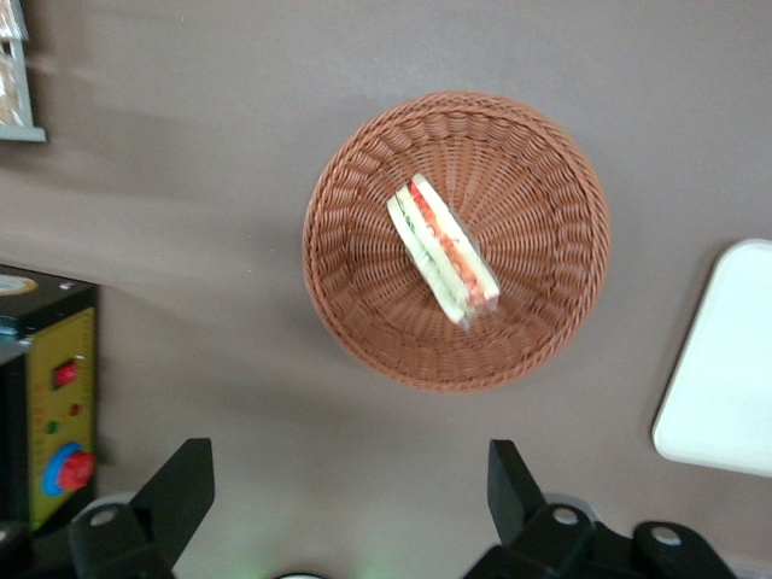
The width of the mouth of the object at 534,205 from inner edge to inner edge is 273 mm.
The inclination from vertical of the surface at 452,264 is 43°.
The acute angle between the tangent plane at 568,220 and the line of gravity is 27°.
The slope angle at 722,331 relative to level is 1°.
